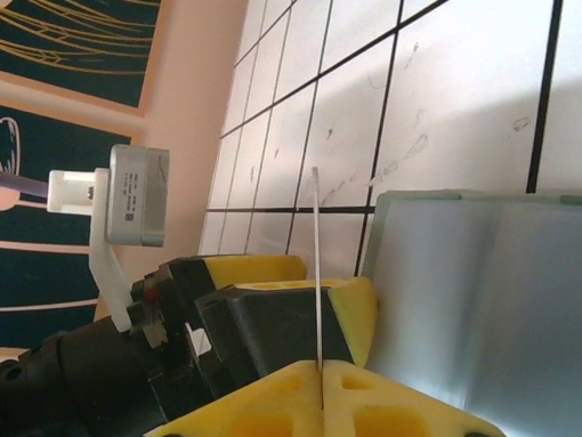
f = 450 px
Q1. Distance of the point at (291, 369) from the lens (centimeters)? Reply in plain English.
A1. It's roughly 8.5 cm from the lens.

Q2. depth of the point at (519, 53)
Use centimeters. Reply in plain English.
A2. That's 15.8 cm.

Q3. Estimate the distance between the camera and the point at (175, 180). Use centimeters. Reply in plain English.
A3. Looks like 65.5 cm.

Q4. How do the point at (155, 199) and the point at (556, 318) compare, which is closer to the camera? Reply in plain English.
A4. The point at (556, 318) is the nearer one.

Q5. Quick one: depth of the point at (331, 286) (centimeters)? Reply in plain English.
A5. 17.1 cm.

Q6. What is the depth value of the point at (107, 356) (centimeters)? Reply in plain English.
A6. 18.9 cm from the camera.

